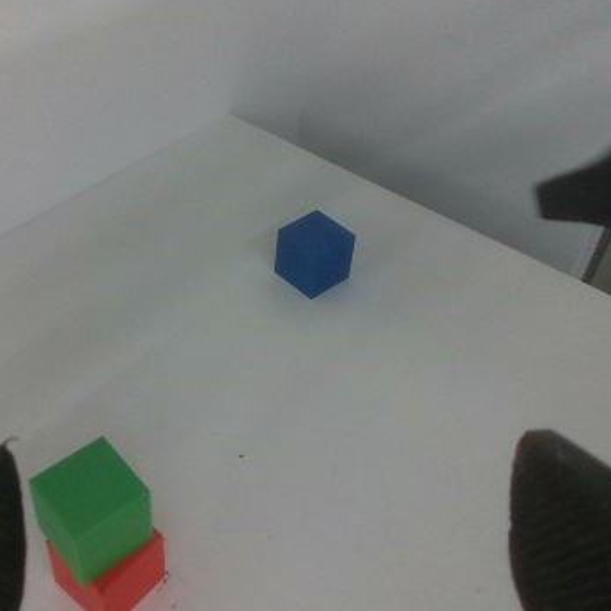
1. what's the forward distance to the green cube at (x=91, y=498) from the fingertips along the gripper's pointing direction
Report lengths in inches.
10.9 in.
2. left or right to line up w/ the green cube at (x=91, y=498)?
Left.
